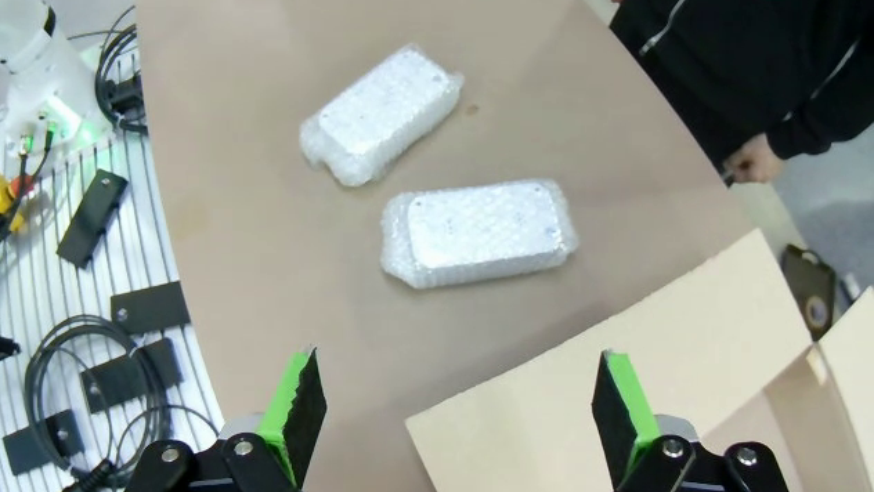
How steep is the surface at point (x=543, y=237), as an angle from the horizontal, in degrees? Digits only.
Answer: 0
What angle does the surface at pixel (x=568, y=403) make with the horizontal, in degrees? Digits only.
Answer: 6
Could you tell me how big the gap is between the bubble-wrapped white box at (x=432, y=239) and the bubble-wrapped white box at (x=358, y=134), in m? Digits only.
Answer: 0.039
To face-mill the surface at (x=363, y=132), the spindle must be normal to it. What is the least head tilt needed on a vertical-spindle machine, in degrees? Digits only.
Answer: 2
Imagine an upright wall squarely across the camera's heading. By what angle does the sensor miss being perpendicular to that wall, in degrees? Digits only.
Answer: 21
